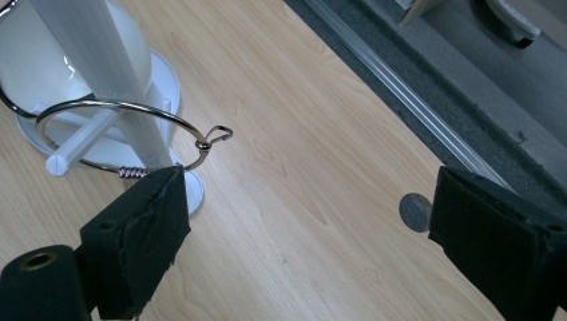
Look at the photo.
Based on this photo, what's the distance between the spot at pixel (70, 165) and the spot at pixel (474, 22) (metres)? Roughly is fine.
1.92 metres

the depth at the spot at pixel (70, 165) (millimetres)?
97 millimetres

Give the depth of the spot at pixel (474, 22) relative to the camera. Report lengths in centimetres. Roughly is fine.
151 centimetres

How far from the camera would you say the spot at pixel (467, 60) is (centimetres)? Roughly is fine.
139 centimetres

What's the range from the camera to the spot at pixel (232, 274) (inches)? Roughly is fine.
11 inches

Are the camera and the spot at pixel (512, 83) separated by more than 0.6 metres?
Yep

